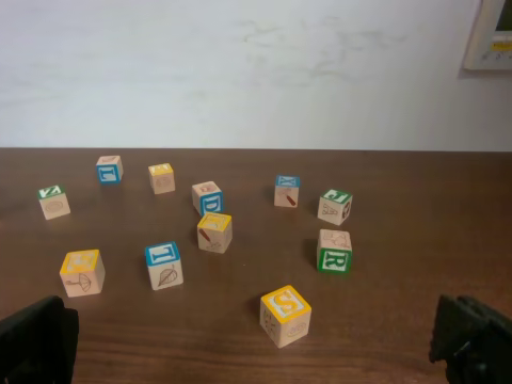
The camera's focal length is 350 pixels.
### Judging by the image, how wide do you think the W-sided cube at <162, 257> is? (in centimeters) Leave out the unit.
2.8

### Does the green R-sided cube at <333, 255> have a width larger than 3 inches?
no

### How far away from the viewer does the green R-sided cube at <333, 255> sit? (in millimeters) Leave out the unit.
336

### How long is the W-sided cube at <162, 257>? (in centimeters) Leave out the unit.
4.1

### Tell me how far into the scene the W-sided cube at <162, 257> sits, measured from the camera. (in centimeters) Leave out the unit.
32.0

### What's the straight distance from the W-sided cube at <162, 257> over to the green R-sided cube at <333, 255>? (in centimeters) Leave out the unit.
16.3

